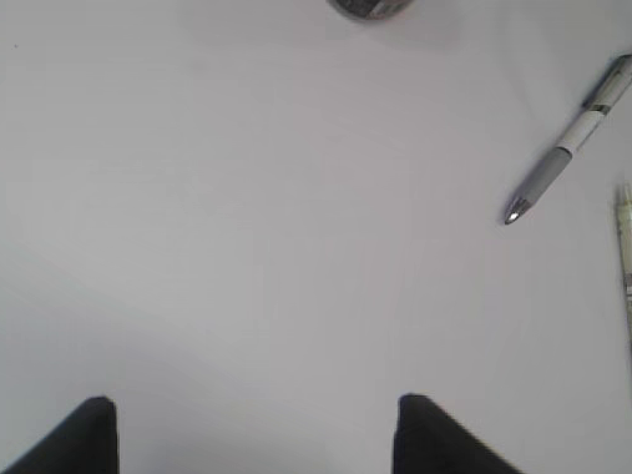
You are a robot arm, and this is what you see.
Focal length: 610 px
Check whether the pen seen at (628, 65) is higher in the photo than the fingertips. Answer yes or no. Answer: Yes.
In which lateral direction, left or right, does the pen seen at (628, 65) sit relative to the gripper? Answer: Right.
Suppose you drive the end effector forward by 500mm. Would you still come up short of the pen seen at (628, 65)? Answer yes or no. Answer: No.
